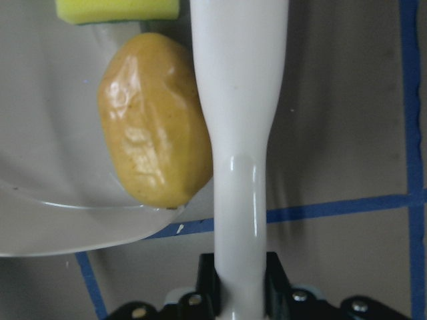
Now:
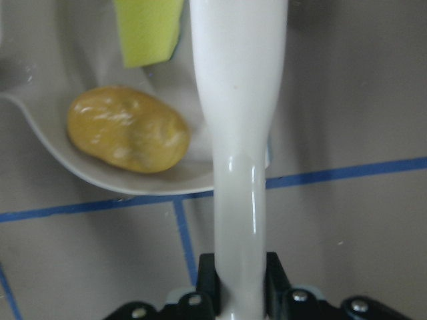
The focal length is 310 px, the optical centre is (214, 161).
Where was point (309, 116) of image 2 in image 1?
hidden
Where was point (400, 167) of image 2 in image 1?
[342, 209]
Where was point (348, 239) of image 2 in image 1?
hidden
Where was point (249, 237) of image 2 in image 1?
moved
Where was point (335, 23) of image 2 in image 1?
hidden
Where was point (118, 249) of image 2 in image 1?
[14, 304]
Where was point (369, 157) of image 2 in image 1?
[305, 196]
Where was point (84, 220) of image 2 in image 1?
out of view
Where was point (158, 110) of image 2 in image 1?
moved
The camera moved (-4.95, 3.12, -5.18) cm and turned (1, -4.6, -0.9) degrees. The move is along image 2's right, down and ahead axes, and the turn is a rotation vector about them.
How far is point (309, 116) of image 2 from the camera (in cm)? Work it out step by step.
In image 1: hidden, so can't triangulate
Depth ≈ 25.0 cm
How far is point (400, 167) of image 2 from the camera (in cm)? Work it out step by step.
In image 1: (342, 209)
Lens distortion: small
With the camera's turn undone = (342, 209) rotated by (-1, 4.6, 0.9) degrees = (372, 219)
Shift in y = 219 − 167 = 52 px
Pixels from centre = 219 − 161 = 58 px
Depth = (focal length × move down − pixels from centre × move ahead) ÷ shift = (310 × 3.12 − 58 × (-5.18)) ÷ 52 = (967.2 − (-300.44)) ÷ 52 = 1267.64 ÷ 52 = 24.4 cm
